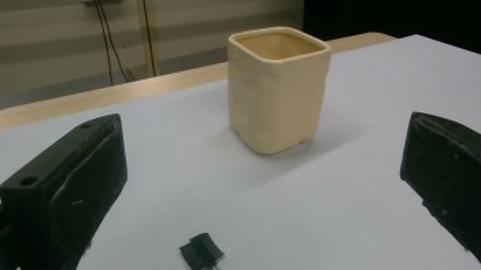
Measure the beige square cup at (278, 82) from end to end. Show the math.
True span: about 13.3 cm
Edges: (278, 28), (278, 151)
Apparent span = 151 - 28 = 123 px
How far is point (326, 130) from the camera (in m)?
0.35
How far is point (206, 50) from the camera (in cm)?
169.8
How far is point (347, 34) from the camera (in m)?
1.56
